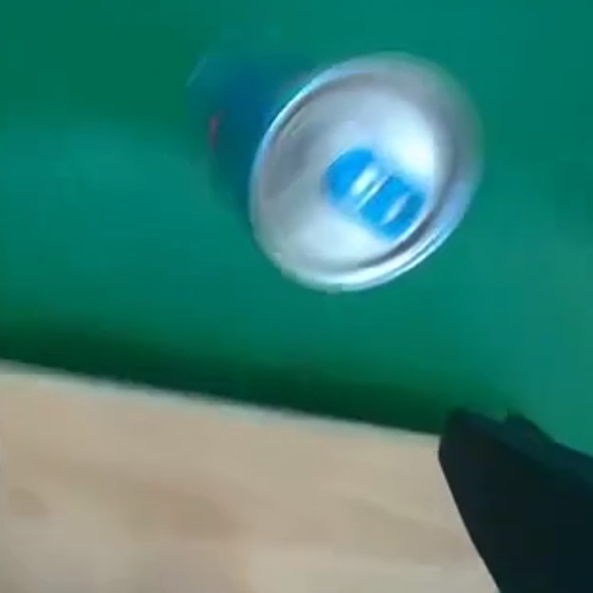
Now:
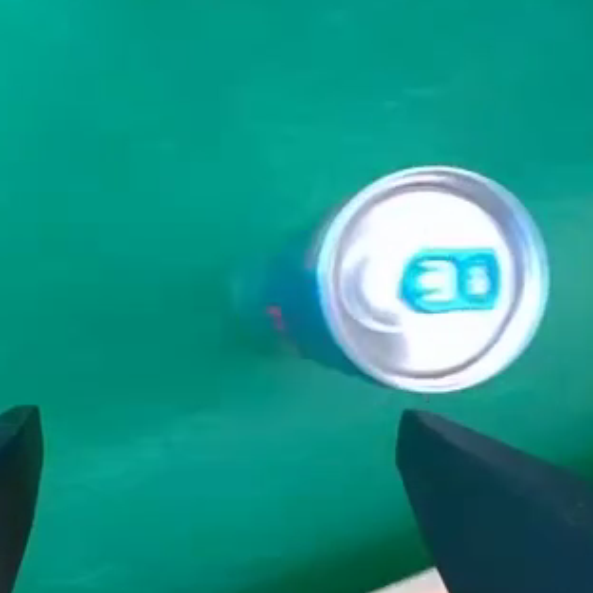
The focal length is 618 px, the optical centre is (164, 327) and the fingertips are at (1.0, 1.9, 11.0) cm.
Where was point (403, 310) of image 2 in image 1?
[316, 193]
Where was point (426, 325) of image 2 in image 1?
[324, 218]
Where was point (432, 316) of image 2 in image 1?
[334, 213]
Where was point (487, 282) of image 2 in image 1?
[396, 215]
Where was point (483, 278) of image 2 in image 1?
[396, 210]
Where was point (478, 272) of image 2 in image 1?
[397, 203]
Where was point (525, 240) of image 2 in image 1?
[452, 203]
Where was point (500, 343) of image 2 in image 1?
[364, 271]
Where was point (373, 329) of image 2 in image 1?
[285, 193]
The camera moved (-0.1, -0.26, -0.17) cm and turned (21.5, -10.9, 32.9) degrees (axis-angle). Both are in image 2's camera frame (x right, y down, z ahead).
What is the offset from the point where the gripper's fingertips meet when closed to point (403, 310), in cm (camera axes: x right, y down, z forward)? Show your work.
Same point in image 1: (316, 193)
Lens distortion: small
Corrected for the turn = (316, 193) rotated by (-21.5, 10.9, -32.9) degrees = (399, 318)
Shift in y = 318 − 310 = 8 px, too small to triangulate
Estimated depth ≈ 14.2 cm
Right of the camera = (x − centre x) × depth ÷ focal length = (403 − 164) × 14.2 ÷ 618 = 5.5 cm
Down from the camera = (y − centre y) × depth ÷ focal length = (310 − 327) × 14.2 ÷ 618 = -0.4 cm
Offset = (right, down, depth) − fingertips = (5.5, -0.4, 14.2) − (1.0, 1.9, 11.0) = (4.5, -2.3, 3.2) cm
Is that point where the fingertips would close? no
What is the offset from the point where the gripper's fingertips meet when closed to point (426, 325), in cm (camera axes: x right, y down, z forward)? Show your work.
Same point in image 1: (324, 218)
Lens distortion: small
Corrected for the turn = (324, 218) rotated by (-21.5, 10.9, -32.9) degrees = (423, 333)
Shift in y = 333 − 325 = 8 px, too small to triangulate
Estimated depth ≈ 14.2 cm
Right of the camera = (x − centre x) × depth ÷ focal length = (426 − 164) × 14.2 ÷ 618 = 6.0 cm
Down from the camera = (y − centre y) × depth ÷ focal length = (325 − 327) × 14.2 ÷ 618 = 0.0 cm
Offset = (right, down, depth) − fingertips = (6.0, 0.0, 14.2) − (1.0, 1.9, 11.0) = (5.0, -1.9, 3.2) cm
Is that point where the fingertips would close? no
